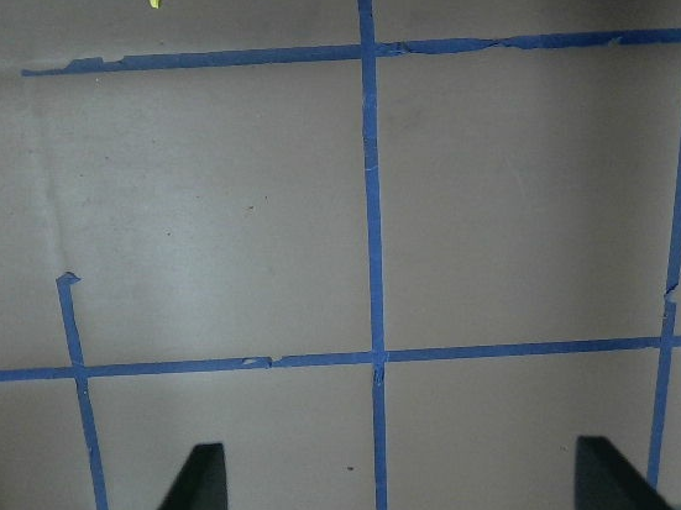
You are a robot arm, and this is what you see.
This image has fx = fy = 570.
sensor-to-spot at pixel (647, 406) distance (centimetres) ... 50
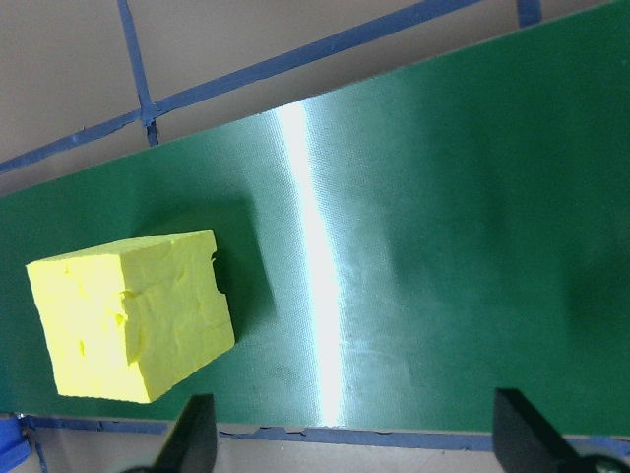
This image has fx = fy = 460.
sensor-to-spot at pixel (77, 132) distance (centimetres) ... 34
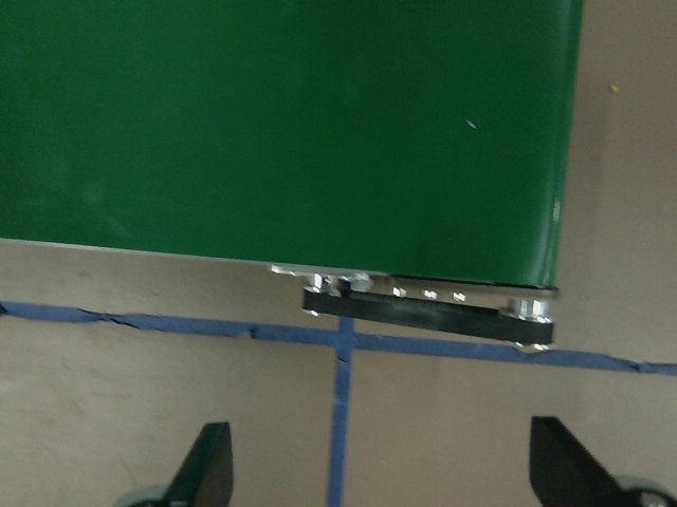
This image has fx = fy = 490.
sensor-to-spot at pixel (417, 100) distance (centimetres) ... 22
